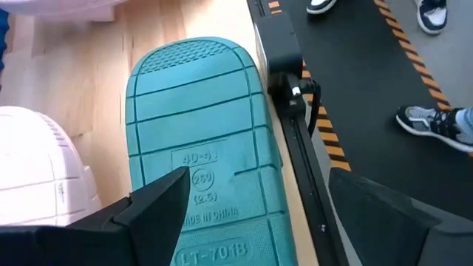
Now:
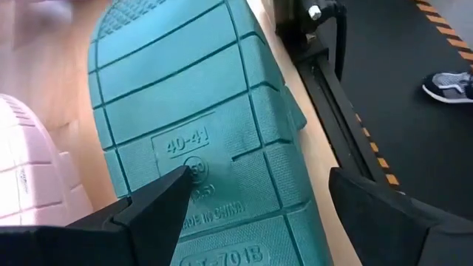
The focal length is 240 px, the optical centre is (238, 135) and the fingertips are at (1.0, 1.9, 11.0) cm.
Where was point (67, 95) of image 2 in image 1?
[83, 108]
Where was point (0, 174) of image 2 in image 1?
[42, 184]
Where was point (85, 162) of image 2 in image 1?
[97, 172]
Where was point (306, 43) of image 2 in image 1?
[289, 105]
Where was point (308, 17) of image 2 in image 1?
[291, 92]
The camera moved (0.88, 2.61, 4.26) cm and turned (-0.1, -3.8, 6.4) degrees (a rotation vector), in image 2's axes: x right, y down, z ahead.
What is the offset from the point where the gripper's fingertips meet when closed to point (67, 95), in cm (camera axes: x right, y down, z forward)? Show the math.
Same point in image 1: (83, 108)
Lens distortion: small
Corrected for the turn = (83, 108) rotated by (0.1, 3.8, -6.4) degrees = (103, 125)
Disparity in x = 103 - 67 = 36 px
Pixels from centre = 103 - 238 = -135 px
Depth = (focal length * move right - pixels from centre * move ahead) / disparity = (240 * 0.88 - (-135) * 4.26) / 36 = (211.2 - (-575.1)) / 36 = 786.3 / 36 = 21.8 cm
Right of the camera ~ -15.7 cm
Down from the camera ~ -3.7 cm
From the fingertips = (right, down, depth) - fingertips = (-15.7, -3.7, 21.8) - (1.0, 1.9, 11.0) = (-16.7, -5.6, 10.8) cm
Between the fingers? no
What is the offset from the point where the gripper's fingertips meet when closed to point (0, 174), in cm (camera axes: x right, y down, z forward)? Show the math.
Same point in image 1: (42, 184)
Lens distortion: small
Corrected for the turn = (42, 184) rotated by (0.1, 3.8, -6.4) degrees = (73, 201)
Disparity in x = 73 - 0 = 73 px
Pixels from centre = 73 - 238 = -165 px
Depth = (focal length * move right - pixels from centre * move ahead) / disparity = (240 * 0.88 - (-165) * 4.26) / 73 = (211.2 - (-702.9)) / 73 = 914.1 / 73 = 12.5 cm
Right of the camera = (x - centre x) * depth / focal length = (0 - 238) * 12.5 / 240 = -12.4 cm
Down from the camera = (y - centre y) * depth / focal length = (174 - 135) * 12.5 / 240 = 2.0 cm
From the fingertips = (right, down, depth) - fingertips = (-12.4, 2.0, 12.5) - (1.0, 1.9, 11.0) = (-13.4, 0.1, 1.5) cm
Between the fingers? no
